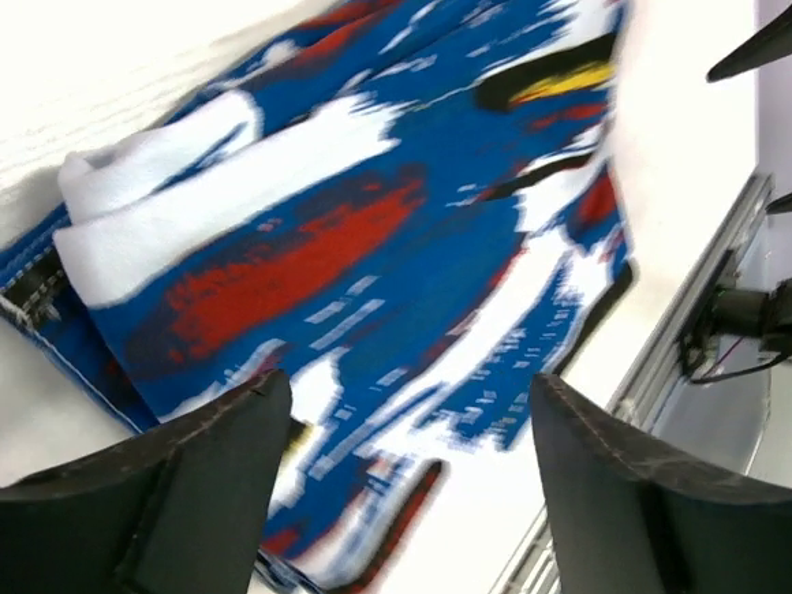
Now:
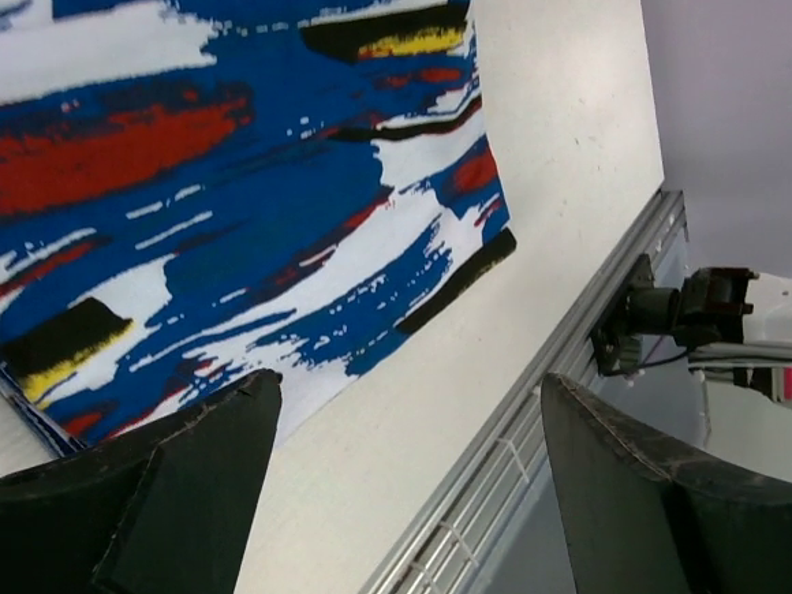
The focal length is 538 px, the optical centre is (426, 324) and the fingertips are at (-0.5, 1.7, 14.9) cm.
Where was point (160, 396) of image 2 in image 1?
[342, 503]
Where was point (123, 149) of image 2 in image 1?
[312, 257]
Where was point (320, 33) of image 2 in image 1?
[484, 87]
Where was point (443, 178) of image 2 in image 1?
[570, 210]
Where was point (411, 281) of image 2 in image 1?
[544, 334]
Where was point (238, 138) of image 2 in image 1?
[409, 221]
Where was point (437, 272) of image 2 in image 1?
[566, 320]
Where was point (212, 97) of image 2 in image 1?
[392, 184]
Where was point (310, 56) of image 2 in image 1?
[474, 116]
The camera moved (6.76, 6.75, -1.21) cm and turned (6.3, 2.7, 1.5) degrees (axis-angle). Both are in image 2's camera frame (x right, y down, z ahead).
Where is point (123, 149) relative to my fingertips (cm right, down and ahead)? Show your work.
In image 1: (312, 257)
Lens distortion: small
With the camera's turn undone = (312, 257) rotated by (-6.3, -2.7, -1.5) degrees = (285, 319)
Disparity in y = 319 - 149 = 170 px
Pixels from centre = 319 - 324 = -5 px
Depth = (focal length × move down - pixels from centre × move ahead) / disparity = (538 × 6.75 - (-5) × (-1.21)) / 170 = (3631.5 - 6.05) / 170 = 3625.45 / 170 = 21.3 cm
Right of the camera ≈ -12.2 cm
Down from the camera ≈ -7.0 cm
From the fingertips = (right, down, depth) - fingertips = (-12.2, -7.0, 21.3) - (-0.5, 1.7, 14.9) = (-11.7, -8.7, 6.4) cm
Between the fingers? no
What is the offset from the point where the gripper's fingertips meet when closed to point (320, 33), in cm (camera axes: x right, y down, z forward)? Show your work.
In image 1: (484, 87)
Lens distortion: small
With the camera's turn undone = (484, 87) rotated by (-6.3, -2.7, -1.5) degrees = (451, 154)
Disparity in x = 451 - 320 = 131 px
Pixels from centre = 451 - 426 = 25 px
Depth = (focal length × move right - pixels from centre × move ahead) / disparity = (538 × 6.76 - 25 × (-1.21)) / 131 = (3636.88 - (-30.25)) / 131 = 3667.13 / 131 = 28.0 cm
Right of the camera ≈ -5.6 cm
Down from the camera ≈ -15.3 cm
From the fingertips = (right, down, depth) - fingertips = (-5.6, -15.3, 28.0) - (-0.5, 1.7, 14.9) = (-5.1, -17.0, 13.1) cm
Between the fingers? no
